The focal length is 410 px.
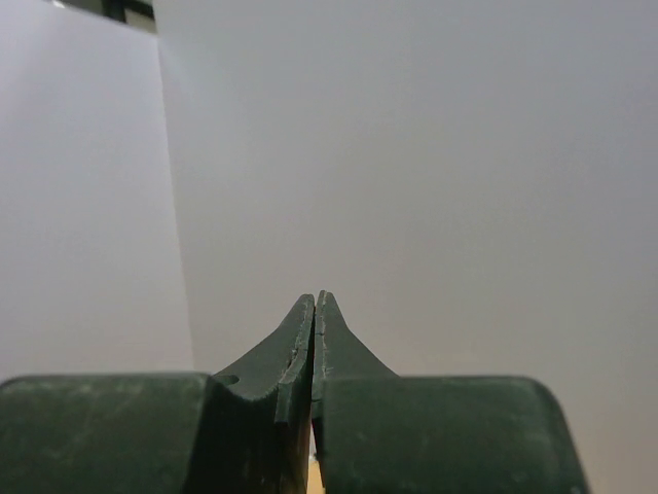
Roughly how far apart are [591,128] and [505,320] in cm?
29.5

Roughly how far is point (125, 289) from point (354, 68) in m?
0.578

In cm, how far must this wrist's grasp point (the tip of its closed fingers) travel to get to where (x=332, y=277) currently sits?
60.2

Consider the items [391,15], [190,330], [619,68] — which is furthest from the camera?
[190,330]

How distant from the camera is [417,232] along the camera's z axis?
0.654 metres

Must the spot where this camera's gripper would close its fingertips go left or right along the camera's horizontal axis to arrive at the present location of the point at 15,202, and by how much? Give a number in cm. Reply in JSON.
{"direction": "left", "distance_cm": 46.0}

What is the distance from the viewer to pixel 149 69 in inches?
30.93

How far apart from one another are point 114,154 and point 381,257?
0.516 metres

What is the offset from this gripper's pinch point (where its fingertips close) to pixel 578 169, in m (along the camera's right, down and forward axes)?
(0.336, -0.127, 0.389)

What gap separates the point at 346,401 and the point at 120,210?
823 mm

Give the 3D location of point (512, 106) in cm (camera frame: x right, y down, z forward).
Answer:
(25.2, -19.9, 56.1)

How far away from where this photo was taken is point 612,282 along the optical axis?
55.3cm

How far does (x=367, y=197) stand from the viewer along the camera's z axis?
2.226 ft

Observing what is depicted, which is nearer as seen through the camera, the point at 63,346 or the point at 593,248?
the point at 593,248

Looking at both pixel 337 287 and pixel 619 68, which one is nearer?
pixel 619 68

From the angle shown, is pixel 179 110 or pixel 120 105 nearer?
pixel 120 105

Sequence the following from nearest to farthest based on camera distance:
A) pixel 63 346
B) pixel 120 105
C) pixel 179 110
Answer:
pixel 63 346 → pixel 120 105 → pixel 179 110

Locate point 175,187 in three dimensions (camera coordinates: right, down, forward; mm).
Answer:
(-330, -132, 859)

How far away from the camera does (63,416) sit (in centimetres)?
3.2

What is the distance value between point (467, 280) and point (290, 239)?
325 millimetres

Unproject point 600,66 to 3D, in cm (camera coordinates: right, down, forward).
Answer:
(33.9, -23.0, 50.4)

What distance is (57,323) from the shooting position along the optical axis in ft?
2.169

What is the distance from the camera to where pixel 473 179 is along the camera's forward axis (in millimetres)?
604

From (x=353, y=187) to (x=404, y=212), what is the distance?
0.097m

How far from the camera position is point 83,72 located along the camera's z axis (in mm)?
671

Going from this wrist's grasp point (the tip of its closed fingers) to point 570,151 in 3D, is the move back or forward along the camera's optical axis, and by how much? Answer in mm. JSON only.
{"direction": "forward", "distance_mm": 389}

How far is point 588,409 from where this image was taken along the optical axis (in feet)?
1.987
